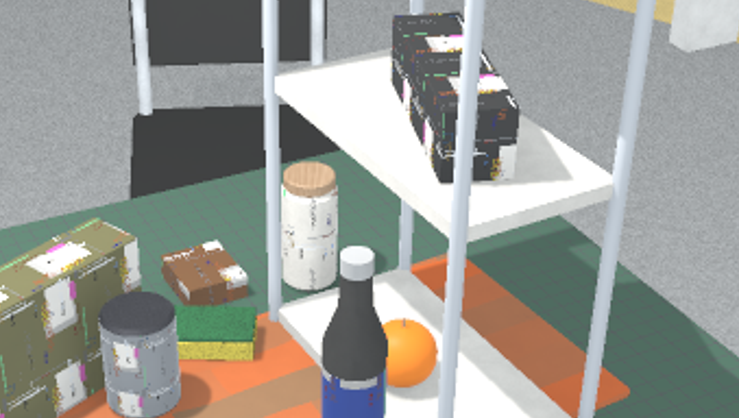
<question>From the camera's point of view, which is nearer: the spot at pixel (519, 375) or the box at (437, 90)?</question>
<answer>The box at (437, 90).</answer>
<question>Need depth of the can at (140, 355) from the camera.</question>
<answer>About 4.2 feet.</answer>
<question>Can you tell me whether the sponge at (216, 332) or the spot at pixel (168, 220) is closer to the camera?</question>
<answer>The sponge at (216, 332).</answer>
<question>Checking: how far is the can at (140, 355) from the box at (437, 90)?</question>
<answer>About 1.3 feet.</answer>
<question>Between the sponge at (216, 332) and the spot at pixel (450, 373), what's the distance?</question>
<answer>About 1.1 feet.</answer>
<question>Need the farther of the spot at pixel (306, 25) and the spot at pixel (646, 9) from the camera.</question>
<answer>The spot at pixel (306, 25).</answer>
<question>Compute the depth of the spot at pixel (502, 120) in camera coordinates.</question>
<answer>About 3.7 feet.</answer>
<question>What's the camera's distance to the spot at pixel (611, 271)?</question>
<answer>About 3.9 feet.</answer>
